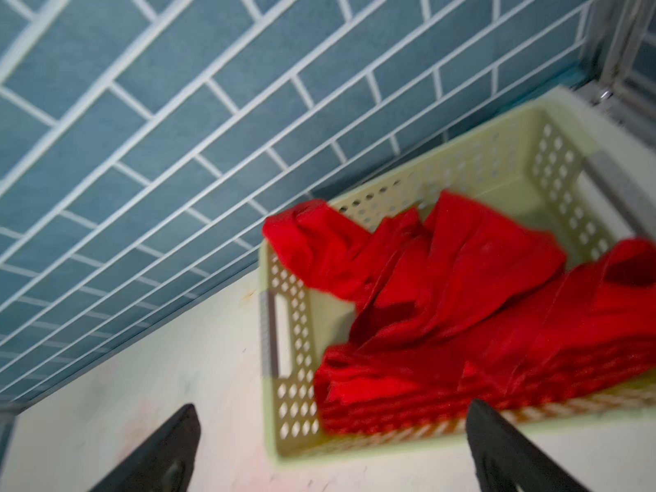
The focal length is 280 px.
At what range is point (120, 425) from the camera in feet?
1.43

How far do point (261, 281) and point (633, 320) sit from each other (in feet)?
0.95

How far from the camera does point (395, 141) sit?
35.6 centimetres

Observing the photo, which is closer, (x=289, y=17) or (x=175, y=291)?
(x=289, y=17)

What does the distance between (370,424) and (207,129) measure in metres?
0.30

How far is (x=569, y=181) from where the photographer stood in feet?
0.77

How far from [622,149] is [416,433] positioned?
1.004ft

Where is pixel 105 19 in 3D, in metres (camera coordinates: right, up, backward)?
(-0.159, 0.151, -0.199)

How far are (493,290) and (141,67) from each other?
1.035 ft

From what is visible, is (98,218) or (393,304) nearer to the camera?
(393,304)

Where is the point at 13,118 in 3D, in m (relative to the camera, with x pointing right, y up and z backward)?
(-0.261, 0.098, -0.228)

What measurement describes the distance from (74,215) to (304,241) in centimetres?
26.8

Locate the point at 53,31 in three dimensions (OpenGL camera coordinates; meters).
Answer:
(-0.195, 0.141, -0.196)

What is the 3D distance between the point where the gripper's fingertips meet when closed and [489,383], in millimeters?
136

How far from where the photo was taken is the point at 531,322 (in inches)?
6.99

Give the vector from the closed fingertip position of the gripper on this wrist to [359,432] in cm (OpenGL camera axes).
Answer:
(2.8, -9.8, -14.2)

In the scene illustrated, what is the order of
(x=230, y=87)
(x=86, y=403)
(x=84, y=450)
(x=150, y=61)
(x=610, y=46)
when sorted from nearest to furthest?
(x=150, y=61) → (x=230, y=87) → (x=610, y=46) → (x=84, y=450) → (x=86, y=403)

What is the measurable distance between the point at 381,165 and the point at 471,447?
0.34 metres

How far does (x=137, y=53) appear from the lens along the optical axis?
21.7cm

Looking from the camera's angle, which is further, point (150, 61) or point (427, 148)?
point (427, 148)

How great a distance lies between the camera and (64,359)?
0.53 m

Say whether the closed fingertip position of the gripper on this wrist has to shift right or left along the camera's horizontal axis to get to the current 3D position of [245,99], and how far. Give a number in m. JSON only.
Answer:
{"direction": "left", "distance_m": 0.079}

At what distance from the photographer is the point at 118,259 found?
1.263 feet

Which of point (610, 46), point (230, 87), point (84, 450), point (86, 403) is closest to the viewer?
point (230, 87)

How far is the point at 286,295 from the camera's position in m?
0.32

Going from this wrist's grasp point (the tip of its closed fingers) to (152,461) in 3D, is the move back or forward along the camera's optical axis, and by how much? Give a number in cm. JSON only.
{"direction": "back", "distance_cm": 2.6}

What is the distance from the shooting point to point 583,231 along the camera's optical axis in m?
0.24
